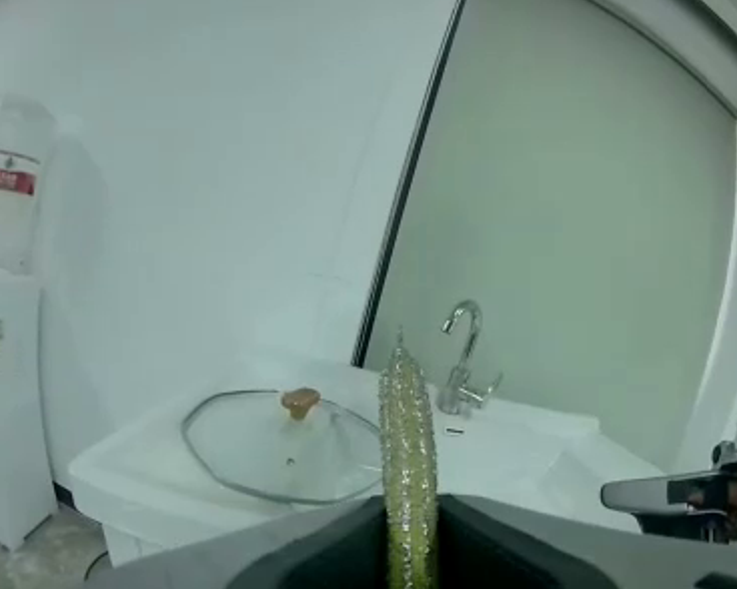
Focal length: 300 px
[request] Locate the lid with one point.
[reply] (281, 443)
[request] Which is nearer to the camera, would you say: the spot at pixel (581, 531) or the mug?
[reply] No mug in view, so I can't say.
